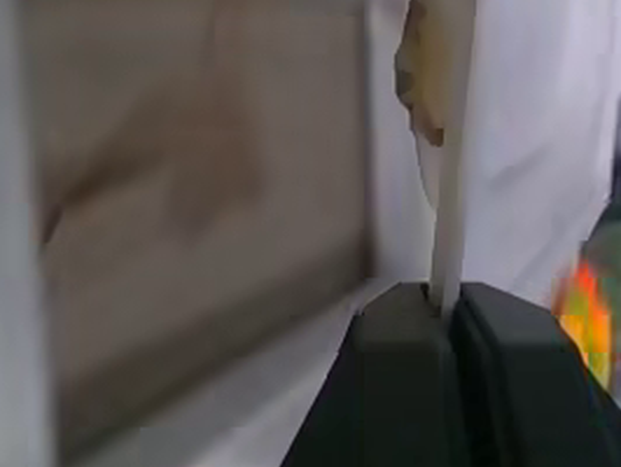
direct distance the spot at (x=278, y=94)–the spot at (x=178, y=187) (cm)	5
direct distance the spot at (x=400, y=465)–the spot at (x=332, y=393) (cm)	1
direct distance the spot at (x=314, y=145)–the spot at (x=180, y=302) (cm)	7
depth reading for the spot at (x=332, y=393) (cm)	8
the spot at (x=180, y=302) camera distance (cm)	17
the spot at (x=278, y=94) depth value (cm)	21
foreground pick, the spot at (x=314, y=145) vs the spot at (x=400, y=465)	spot at (x=400, y=465)
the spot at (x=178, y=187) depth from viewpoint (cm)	17
